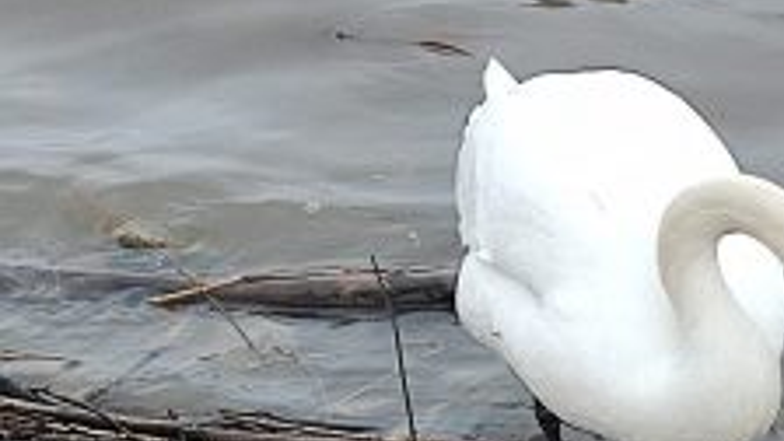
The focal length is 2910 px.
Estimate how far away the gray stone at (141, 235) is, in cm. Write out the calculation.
Edges: (113, 227), (168, 249)
Actual size: about 16.3 cm
Size in the image = sqrt((168 - 113)^2 + (249 - 227)^2) = 59 px
Depth = focal length * actual size / size in the image = 2910 * 16.3 / 59 = 803.9 cm
